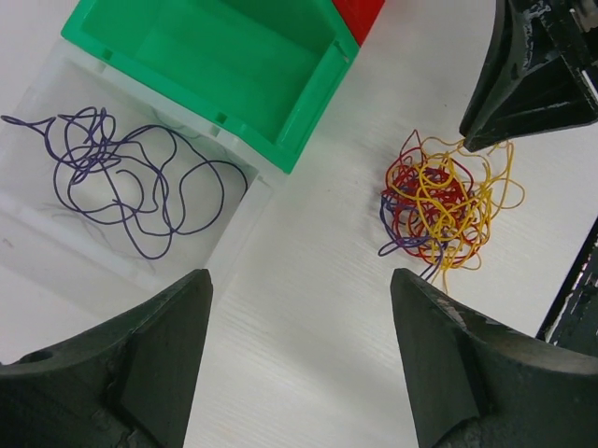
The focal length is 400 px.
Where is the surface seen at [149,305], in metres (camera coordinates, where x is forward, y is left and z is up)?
(0.106, 0.039, -0.022)

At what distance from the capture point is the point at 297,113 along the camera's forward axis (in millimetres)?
311

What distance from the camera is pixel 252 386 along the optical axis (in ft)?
1.138

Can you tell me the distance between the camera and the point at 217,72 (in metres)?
0.353

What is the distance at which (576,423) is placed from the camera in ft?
0.168

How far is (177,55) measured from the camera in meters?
0.352

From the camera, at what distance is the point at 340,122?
0.358m

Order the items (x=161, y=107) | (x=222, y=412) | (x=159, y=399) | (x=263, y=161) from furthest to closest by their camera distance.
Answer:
(x=222, y=412), (x=263, y=161), (x=161, y=107), (x=159, y=399)

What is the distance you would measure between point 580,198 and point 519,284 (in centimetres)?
9.8

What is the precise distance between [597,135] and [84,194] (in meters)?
0.461

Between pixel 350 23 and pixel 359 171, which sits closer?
pixel 350 23

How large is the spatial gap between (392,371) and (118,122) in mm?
321

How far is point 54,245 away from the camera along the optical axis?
346 mm

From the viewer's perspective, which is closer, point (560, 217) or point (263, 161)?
point (263, 161)

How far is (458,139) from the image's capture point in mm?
361

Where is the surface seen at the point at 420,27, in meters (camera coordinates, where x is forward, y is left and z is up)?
(0.363, -0.111, 0.178)

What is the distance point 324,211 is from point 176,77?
17.4 centimetres

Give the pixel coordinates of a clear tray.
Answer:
[99, 201]

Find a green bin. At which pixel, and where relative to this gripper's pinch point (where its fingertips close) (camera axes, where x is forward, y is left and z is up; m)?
[211, 56], offset (0.205, 0.077, 0.166)
